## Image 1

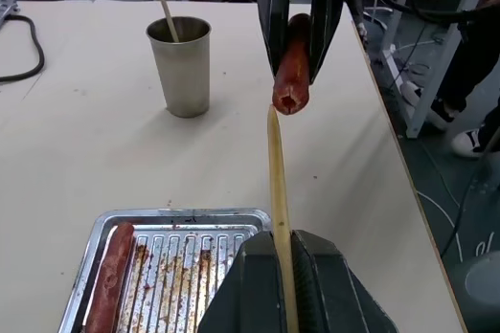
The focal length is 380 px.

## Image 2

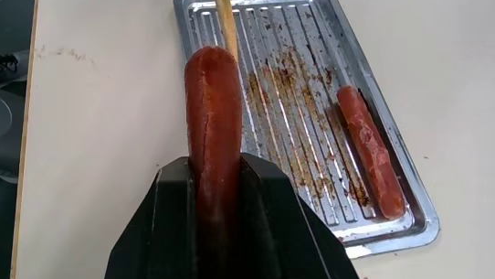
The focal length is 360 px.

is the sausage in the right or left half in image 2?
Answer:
right
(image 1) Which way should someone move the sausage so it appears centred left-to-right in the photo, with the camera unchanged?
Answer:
right
